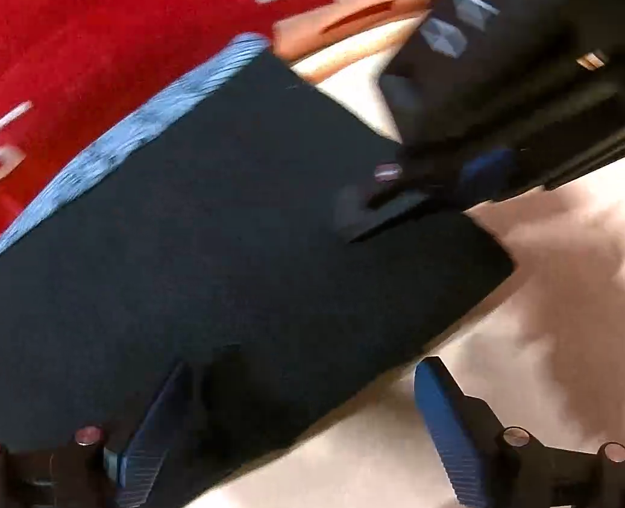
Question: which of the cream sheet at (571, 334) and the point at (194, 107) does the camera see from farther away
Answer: Farther: the point at (194, 107)

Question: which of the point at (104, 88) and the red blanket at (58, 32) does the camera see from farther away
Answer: Farther: the point at (104, 88)

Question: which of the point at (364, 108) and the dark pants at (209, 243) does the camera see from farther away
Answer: Farther: the point at (364, 108)

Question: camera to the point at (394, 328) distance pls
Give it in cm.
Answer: Its depth is about 16.2 centimeters.

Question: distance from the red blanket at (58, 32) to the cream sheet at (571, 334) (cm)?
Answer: Looks like 33.1 centimeters.

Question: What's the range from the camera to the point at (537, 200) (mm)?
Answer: Its depth is about 183 millimeters.

